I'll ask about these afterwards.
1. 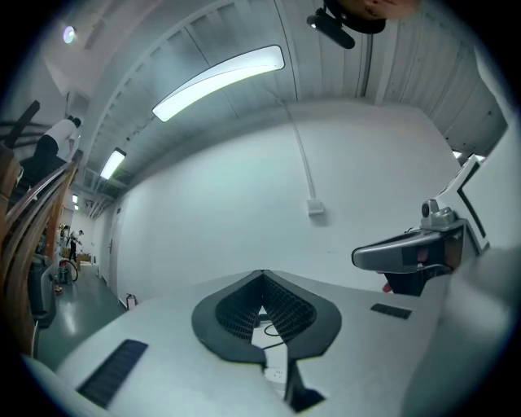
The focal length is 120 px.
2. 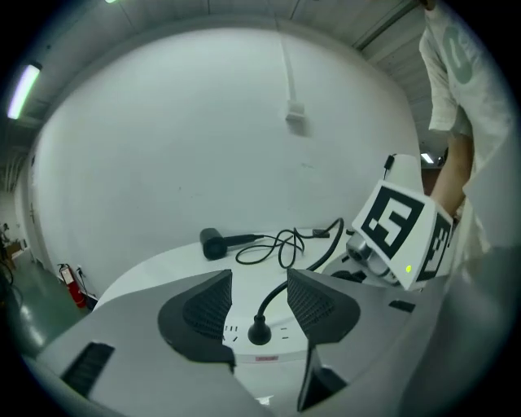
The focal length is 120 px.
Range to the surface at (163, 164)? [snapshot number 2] ~44.2 cm.
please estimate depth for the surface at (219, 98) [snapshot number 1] ~100.3 cm.
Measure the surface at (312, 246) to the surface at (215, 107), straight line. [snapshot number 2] ~70.5 cm.
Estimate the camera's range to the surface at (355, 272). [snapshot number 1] ~52.6 cm.
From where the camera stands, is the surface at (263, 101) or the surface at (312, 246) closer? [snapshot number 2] The surface at (312, 246).
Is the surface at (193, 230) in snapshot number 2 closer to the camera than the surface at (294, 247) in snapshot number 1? Yes.
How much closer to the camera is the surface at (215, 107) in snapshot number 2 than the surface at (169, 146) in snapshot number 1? 104.6 cm.
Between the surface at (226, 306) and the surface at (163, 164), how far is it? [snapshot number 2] ~60.5 cm.
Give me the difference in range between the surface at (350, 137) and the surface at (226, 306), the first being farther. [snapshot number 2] ~47.5 cm.
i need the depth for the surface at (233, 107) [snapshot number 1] ~113.6 cm.
